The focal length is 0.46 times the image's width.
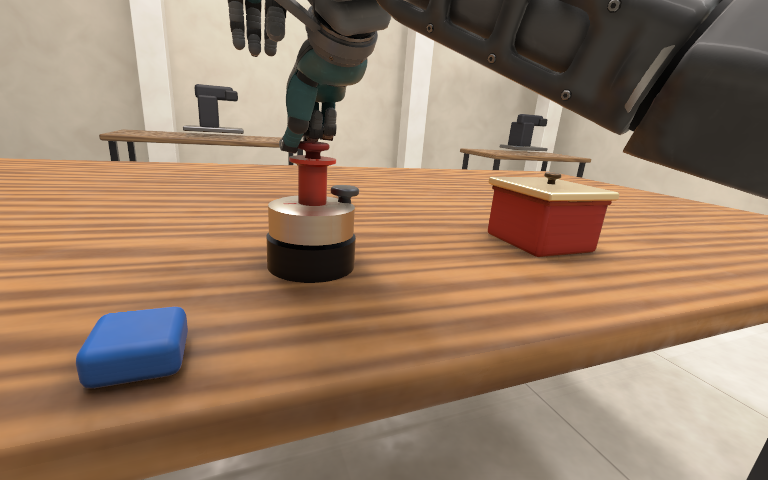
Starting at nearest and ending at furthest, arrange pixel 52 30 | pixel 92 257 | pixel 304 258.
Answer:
pixel 304 258 < pixel 92 257 < pixel 52 30

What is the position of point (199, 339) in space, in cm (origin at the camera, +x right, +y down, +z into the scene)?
(-15.4, 8.3, 30.7)

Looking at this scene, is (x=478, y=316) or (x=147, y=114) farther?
(x=147, y=114)

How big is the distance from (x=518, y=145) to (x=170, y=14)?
432.7 centimetres

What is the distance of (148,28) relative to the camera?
3.81 m

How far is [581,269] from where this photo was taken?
53.4cm

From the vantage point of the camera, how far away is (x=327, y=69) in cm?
34.8

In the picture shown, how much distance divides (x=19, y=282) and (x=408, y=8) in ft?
1.50

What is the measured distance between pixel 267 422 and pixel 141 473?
0.256 feet

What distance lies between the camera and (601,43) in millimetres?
178

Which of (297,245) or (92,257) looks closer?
(297,245)

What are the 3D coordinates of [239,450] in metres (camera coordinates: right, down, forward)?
(-0.099, 0.144, 0.252)

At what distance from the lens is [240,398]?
25.0 centimetres

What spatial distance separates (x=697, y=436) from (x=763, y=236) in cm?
89.8

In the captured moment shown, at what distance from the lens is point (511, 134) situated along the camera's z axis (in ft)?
14.59

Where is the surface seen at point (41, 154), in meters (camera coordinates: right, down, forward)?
(-3.936, -0.983, 4.231)

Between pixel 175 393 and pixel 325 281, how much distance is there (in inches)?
8.03

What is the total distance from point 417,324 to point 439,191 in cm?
74.9

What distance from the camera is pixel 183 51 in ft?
14.49

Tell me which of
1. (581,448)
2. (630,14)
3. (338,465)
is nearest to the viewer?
(630,14)

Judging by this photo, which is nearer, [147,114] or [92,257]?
[92,257]

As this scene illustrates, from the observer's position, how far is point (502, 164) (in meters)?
6.66

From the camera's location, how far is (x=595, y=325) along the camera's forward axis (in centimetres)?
38.1
